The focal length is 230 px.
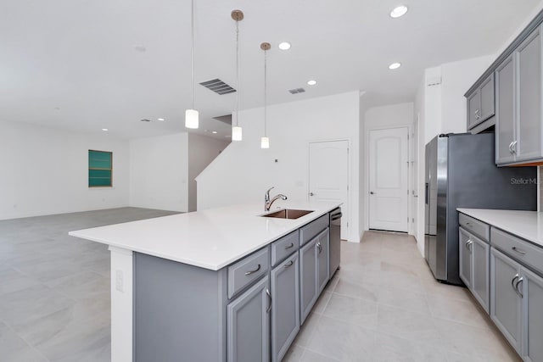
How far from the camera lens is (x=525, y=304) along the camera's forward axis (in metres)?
1.42

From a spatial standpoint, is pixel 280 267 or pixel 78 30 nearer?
pixel 280 267

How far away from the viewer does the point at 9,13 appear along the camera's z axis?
237cm

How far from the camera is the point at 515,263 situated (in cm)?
153

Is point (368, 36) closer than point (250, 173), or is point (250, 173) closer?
point (368, 36)

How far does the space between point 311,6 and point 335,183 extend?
123 inches

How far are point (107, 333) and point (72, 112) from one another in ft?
20.8

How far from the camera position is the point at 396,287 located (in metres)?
2.65

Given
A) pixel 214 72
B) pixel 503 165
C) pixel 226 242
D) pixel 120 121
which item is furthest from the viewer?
pixel 120 121

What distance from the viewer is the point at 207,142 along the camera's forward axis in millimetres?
9477

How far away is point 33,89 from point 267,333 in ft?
20.0

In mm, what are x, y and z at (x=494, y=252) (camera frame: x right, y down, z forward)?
(1780, 570, 1817)

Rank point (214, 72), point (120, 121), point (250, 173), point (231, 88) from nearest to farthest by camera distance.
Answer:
1. point (214, 72)
2. point (231, 88)
3. point (250, 173)
4. point (120, 121)

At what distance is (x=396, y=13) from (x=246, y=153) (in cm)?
404

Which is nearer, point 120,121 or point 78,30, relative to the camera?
point 78,30

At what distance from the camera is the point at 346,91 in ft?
14.7

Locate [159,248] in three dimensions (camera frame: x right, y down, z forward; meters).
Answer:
(-0.58, 0.35, 1.18)

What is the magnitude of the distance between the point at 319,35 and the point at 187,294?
9.82ft

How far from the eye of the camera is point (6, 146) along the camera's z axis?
666cm

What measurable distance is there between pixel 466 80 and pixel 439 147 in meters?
1.53

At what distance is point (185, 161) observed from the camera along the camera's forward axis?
27.8ft

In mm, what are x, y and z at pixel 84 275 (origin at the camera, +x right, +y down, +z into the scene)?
(-2375, 1206, 2887)

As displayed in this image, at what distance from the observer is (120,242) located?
4.22 ft
